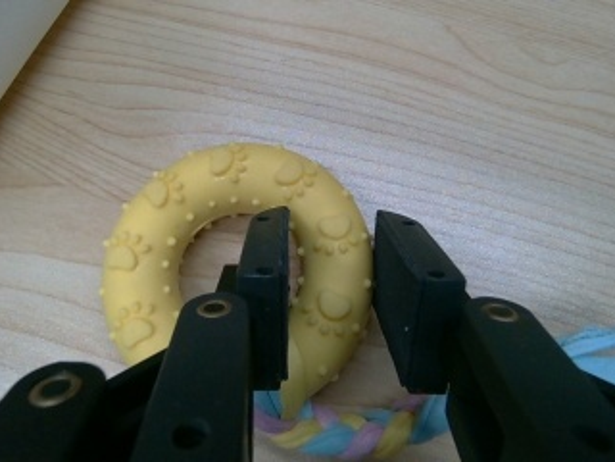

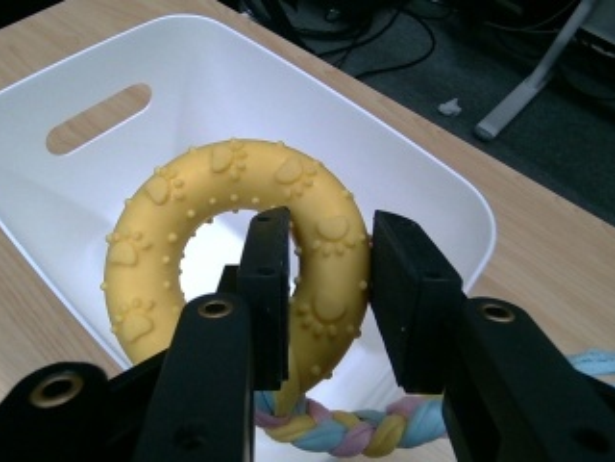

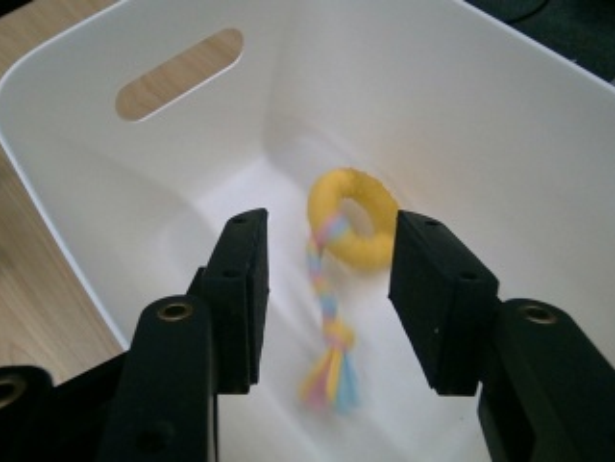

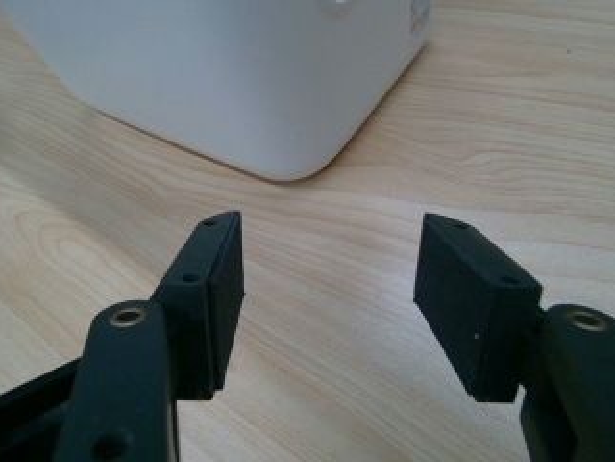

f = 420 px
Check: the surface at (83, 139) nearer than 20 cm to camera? no
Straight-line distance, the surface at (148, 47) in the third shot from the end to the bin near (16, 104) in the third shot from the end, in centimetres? 9.2 cm
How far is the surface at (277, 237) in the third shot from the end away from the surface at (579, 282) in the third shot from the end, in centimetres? 37.5 cm
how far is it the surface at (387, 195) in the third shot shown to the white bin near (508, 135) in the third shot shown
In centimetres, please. 9.8 cm
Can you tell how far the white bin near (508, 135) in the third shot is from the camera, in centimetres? 19.4 cm
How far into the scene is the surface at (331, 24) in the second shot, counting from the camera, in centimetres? 156.7 cm
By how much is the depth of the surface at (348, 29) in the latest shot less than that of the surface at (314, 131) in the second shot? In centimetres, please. 9.4 cm
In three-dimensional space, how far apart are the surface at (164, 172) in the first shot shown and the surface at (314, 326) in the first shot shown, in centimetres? 4.9 cm
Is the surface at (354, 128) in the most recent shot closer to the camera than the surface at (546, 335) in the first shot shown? no
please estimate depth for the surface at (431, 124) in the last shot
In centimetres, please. 24.1 cm
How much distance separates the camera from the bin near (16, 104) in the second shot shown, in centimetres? 23.7 cm
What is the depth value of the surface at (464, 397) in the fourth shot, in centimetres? 16.0 cm
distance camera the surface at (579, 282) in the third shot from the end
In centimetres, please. 36.8 cm
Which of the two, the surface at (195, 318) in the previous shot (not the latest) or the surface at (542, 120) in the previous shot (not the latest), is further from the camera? the surface at (542, 120) in the previous shot (not the latest)
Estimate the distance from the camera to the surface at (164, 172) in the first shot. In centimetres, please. 9.6 cm
